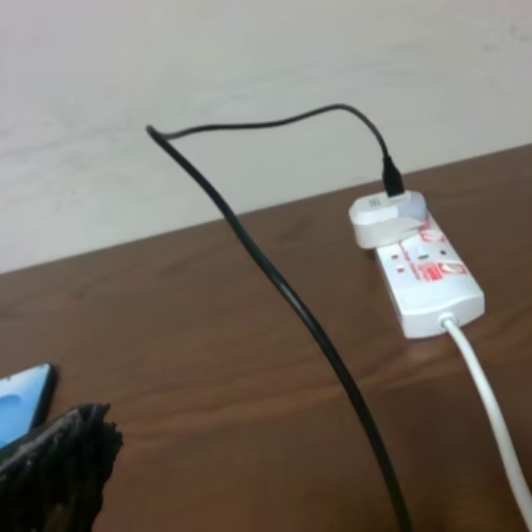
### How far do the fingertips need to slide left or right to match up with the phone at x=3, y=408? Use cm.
left 25.9 cm

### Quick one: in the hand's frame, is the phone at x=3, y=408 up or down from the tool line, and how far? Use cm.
down 18.6 cm

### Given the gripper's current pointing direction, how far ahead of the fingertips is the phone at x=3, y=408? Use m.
approx. 0.217 m

